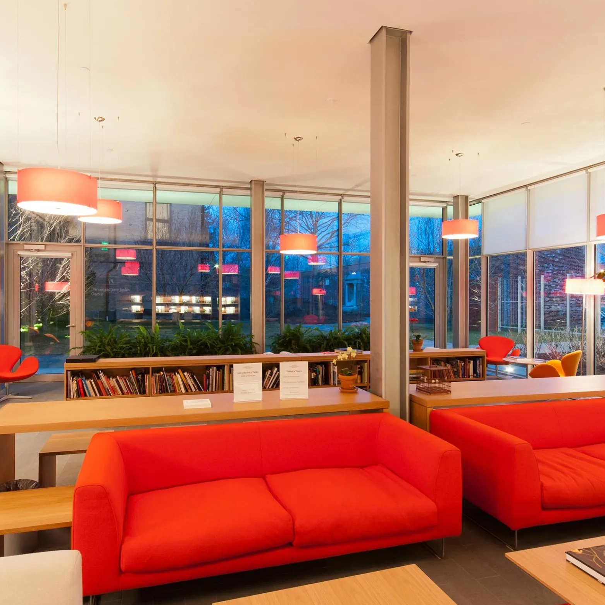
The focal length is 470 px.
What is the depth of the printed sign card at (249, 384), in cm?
353.3
